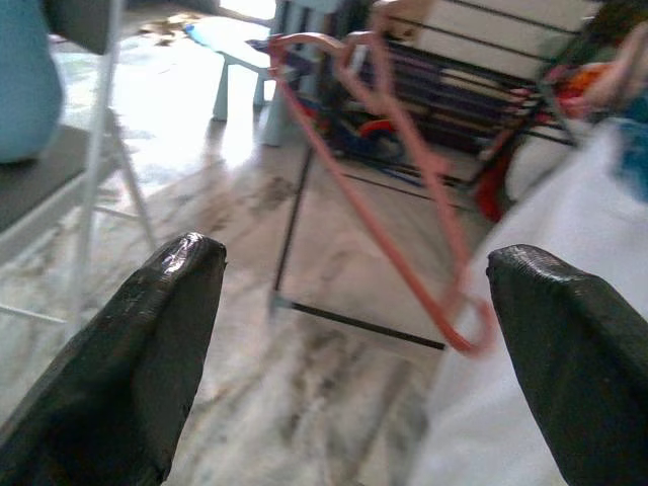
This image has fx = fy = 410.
pixel (616, 392) vs pixel (503, 303) nearer	pixel (616, 392)
pixel (205, 465) vs pixel (203, 343) nearer	pixel (203, 343)
pixel (353, 386) vs pixel (197, 457) nearer	pixel (197, 457)
depth reading for pixel (355, 438) (cm)	81.6
point-to-point distance pixel (355, 438)–pixel (203, 343) (cm)	81.8
